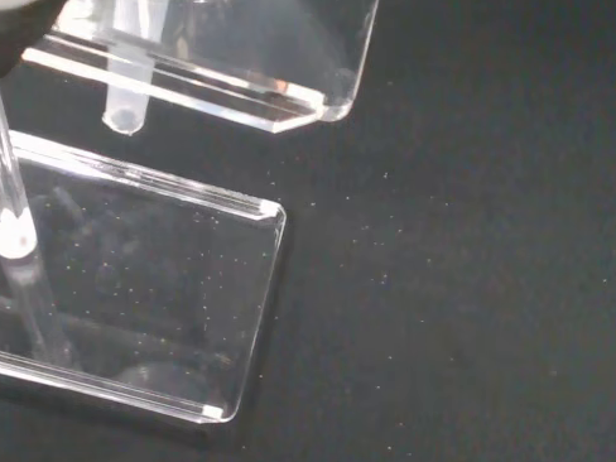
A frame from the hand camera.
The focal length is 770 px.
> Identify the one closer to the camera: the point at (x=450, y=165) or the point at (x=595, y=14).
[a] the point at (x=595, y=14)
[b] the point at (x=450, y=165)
[b] the point at (x=450, y=165)
